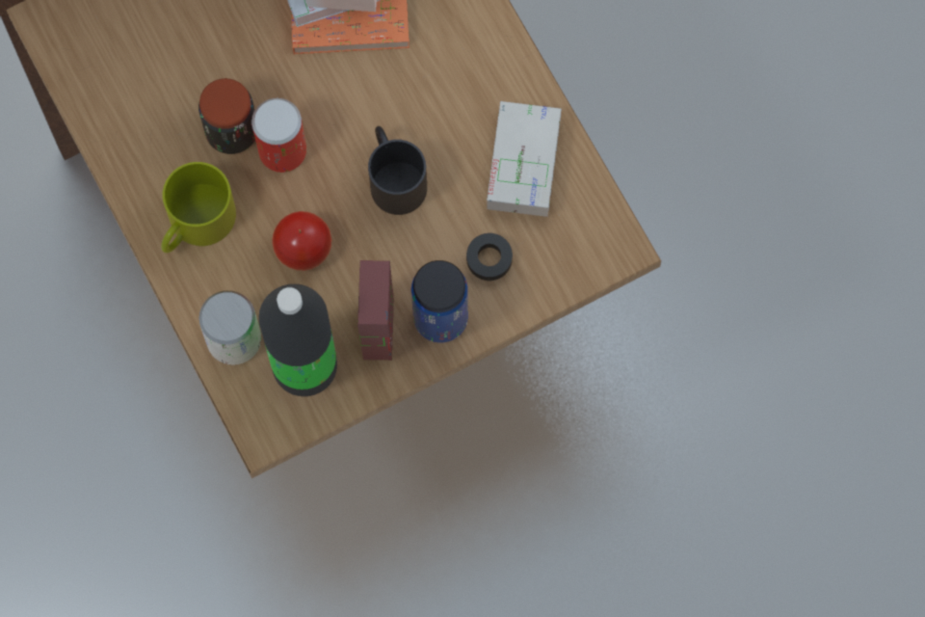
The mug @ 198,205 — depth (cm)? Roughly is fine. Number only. 370
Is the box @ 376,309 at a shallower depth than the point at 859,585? yep
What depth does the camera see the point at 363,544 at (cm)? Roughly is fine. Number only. 420
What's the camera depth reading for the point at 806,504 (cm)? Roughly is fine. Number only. 421
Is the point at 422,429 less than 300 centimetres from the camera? nope
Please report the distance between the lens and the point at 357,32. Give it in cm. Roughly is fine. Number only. 375
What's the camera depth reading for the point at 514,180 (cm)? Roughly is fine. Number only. 367
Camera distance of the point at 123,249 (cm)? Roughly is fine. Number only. 434
